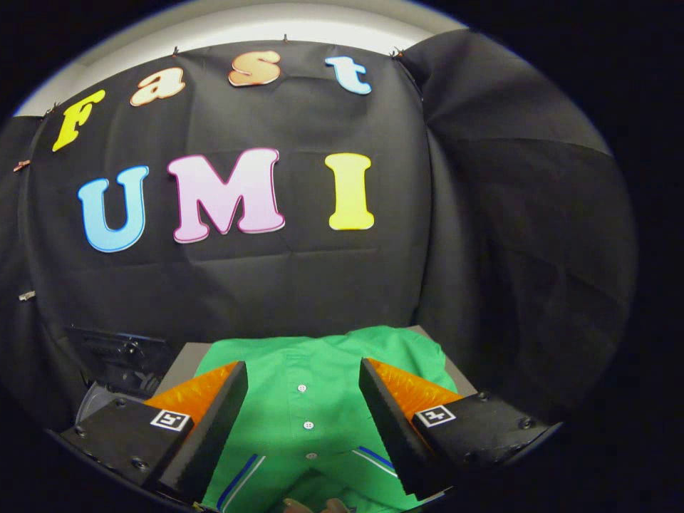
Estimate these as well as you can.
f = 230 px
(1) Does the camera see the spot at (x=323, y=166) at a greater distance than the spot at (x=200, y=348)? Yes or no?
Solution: yes
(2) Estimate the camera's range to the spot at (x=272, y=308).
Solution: 743 mm
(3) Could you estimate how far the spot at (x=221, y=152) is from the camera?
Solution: 594 mm
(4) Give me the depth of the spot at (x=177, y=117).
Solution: 499 mm
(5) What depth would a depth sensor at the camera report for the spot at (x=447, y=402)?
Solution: 79 mm
